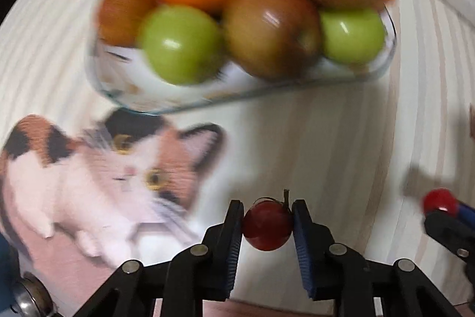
Question: Real size question: the green apple @ (180, 40) or the small red tomato @ (267, 225), which is bigger?
A. the small red tomato
B. the green apple
Answer: B

Question: Which side of the image would the small red tomato @ (267, 225) move toward on its way to the dull brownish-orange round fruit @ (126, 5), the left or the right?
A. left
B. right
Answer: A

Question: The small red tomato @ (267, 225) is the destination. Which way should the calico cat @ (120, 187) be pushed: left or right?
A. right
B. left
Answer: A

Question: As the camera sees it, how much left or right, up or down, and forward or back does the calico cat @ (120, 187) need to travel to get to the green apple @ (180, 40)?
A. 2 inches right; 4 inches up; 1 inch back
B. 2 inches right; 4 inches down; 1 inch back
C. 2 inches left; 4 inches up; 1 inch back
D. 2 inches left; 4 inches down; 1 inch back
Answer: A

